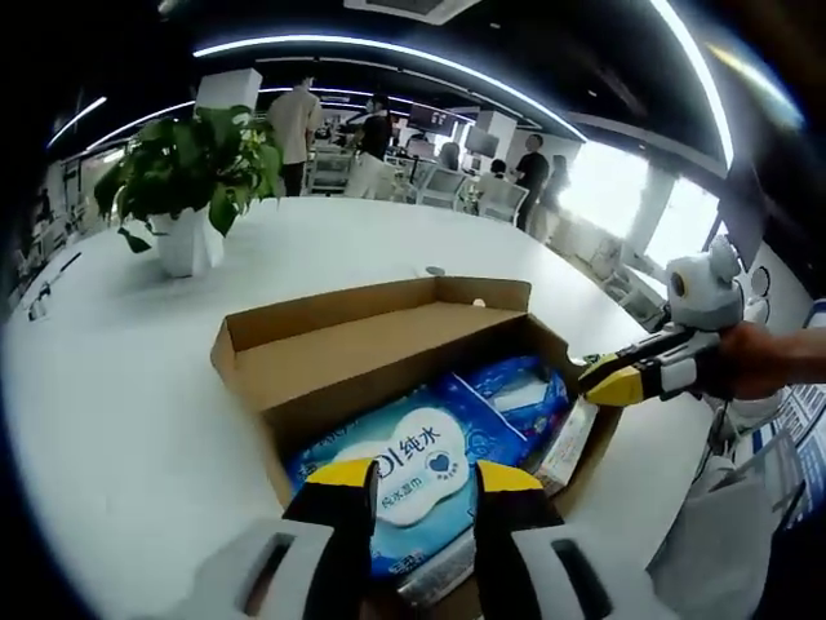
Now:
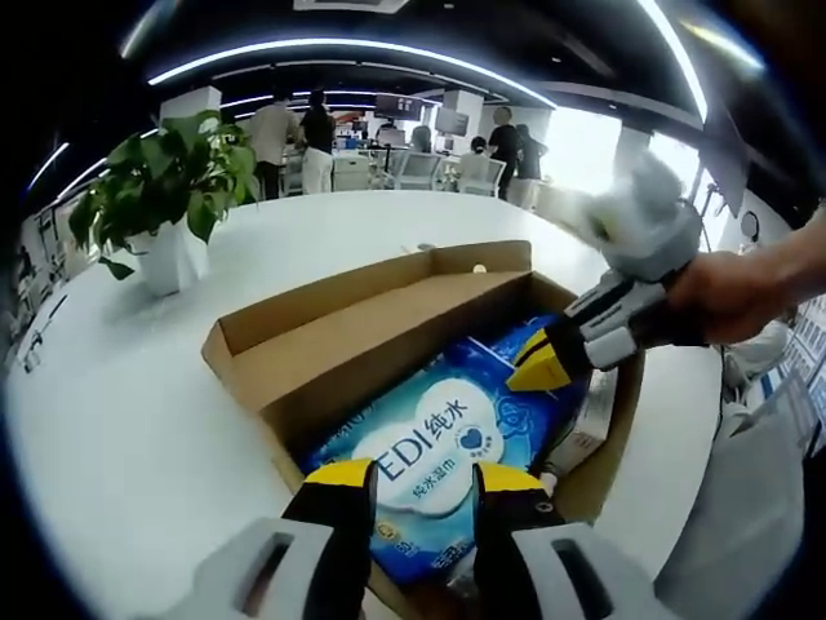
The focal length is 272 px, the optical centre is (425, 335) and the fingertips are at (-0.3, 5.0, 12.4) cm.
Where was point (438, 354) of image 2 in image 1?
[422, 384]
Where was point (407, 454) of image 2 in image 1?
[381, 468]
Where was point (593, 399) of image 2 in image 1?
[562, 444]
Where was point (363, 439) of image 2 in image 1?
[343, 451]
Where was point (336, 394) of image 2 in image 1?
[328, 407]
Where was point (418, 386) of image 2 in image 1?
[399, 410]
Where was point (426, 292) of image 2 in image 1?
[423, 321]
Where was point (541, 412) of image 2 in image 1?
[508, 448]
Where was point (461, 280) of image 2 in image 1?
[460, 312]
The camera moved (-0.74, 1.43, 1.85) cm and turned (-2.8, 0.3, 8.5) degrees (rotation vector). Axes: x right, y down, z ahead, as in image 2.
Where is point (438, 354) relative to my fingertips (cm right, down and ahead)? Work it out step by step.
Same point in image 1: (422, 384)
Lens distortion: too large to triangulate
Depth by eye ≈ 21.5 cm
Right of the camera = (x − centre x) × depth / focal length = (438 − 425) × 21.5 / 272 = 1.0 cm
Down from the camera = (y − centre y) × depth / focal length = (354 − 335) × 21.5 / 272 = 1.5 cm
From the fingertips = (right, down, depth) − fingertips = (1.0, 1.5, 21.5) − (-0.3, 5.0, 12.4) = (1.3, -3.5, 9.1) cm
Between the fingers? no
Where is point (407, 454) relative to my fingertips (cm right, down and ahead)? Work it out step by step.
Same point in image 1: (381, 468)
Lens distortion: small
With the camera's turn undone = (381, 468) rotated by (2.8, -0.3, -8.5) degrees = (399, 457)
Disparity in x = 399 − 407 = -8 px, too small to triangulate
Depth by eye ≈ 15.9 cm
Right of the camera ≈ -1.2 cm
Down from the camera ≈ 7.5 cm
From the fingertips = (right, down, depth) − fingertips = (-1.2, 7.5, 15.9) − (-0.3, 5.0, 12.4) = (-0.9, 2.5, 3.5) cm
Between the fingers? no
